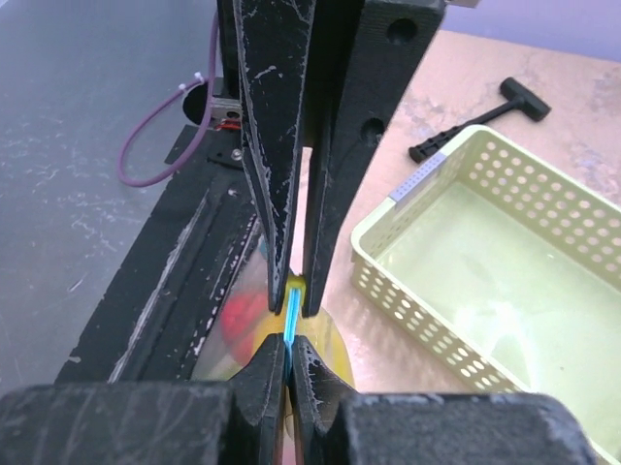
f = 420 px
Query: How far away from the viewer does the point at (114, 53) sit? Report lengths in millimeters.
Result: 592 mm
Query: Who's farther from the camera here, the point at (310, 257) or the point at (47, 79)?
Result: The point at (47, 79)
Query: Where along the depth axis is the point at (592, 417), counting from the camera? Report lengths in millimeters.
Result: 373 mm
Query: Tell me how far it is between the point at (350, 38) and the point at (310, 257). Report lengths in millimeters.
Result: 76 mm
